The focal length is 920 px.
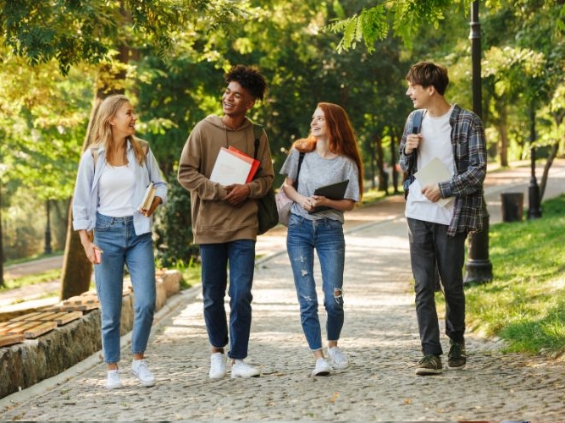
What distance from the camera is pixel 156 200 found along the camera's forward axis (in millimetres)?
6565

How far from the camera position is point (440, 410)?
5310 mm

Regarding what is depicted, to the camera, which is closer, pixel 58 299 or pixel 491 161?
pixel 58 299

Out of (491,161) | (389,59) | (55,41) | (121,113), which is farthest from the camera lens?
(491,161)

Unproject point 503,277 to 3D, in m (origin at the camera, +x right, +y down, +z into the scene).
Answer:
(2.85, 0.86, 11.87)

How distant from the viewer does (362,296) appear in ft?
41.9

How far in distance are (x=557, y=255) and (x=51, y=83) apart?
24.9 ft

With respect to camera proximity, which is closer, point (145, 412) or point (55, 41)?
point (145, 412)

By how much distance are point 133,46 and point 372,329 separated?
20.6 feet

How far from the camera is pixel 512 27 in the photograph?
20.5 meters

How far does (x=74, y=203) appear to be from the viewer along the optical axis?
21.0 feet

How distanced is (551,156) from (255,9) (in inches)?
576

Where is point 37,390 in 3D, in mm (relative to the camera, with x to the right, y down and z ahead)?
(-1829, 1339, 6885)

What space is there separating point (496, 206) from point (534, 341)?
24318 mm

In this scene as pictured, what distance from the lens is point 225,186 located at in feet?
21.4

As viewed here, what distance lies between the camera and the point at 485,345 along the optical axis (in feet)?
25.8

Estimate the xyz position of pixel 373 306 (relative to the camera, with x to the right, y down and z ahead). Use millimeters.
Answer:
(1148, 1196, 11551)

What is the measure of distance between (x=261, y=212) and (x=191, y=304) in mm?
5792

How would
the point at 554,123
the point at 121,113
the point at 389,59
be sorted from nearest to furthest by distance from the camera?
the point at 121,113, the point at 554,123, the point at 389,59

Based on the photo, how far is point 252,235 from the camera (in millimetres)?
6594

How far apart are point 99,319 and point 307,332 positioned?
294 cm

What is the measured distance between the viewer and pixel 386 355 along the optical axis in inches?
303

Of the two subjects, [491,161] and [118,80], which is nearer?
[118,80]
